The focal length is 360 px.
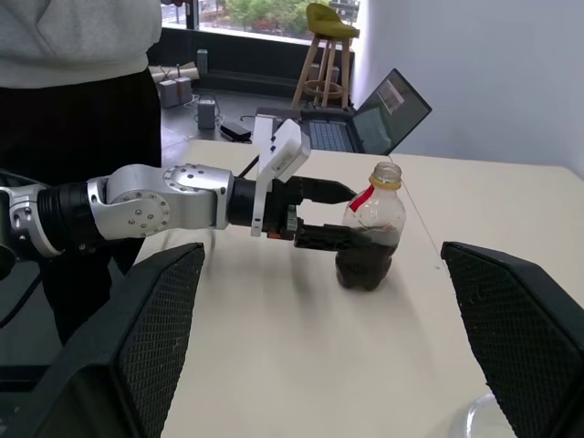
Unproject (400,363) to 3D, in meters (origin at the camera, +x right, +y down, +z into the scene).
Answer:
(0.097, 0.124, 0.309)

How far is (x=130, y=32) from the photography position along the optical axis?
51.2 centimetres

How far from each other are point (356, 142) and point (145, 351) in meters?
0.95

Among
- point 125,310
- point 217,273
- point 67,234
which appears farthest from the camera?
point 217,273

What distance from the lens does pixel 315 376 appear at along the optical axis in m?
0.29

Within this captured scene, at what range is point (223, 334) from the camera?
31.4 centimetres

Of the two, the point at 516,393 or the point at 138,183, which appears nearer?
the point at 516,393

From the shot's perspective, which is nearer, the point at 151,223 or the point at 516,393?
the point at 516,393

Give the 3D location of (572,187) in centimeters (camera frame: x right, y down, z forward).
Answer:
(48.2, -5.4, 60.1)

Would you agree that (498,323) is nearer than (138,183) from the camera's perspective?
Yes

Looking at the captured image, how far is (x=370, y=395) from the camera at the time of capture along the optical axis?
11.15 inches

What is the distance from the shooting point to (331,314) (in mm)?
344

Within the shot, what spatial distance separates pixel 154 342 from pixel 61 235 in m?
0.27

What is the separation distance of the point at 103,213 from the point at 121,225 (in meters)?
0.02

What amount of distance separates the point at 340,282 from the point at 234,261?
11.4 cm

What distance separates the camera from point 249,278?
36.7 centimetres

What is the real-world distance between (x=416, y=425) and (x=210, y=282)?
0.22 metres

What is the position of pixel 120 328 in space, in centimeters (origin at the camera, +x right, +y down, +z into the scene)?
(-2.8, 1.9, 6.0)

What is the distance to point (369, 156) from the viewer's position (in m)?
0.63

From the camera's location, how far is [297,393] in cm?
27.9

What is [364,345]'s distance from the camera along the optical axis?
1.051 feet

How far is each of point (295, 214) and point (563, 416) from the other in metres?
0.28

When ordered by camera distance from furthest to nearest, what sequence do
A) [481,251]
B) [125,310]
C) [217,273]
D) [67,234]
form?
[217,273]
[67,234]
[481,251]
[125,310]
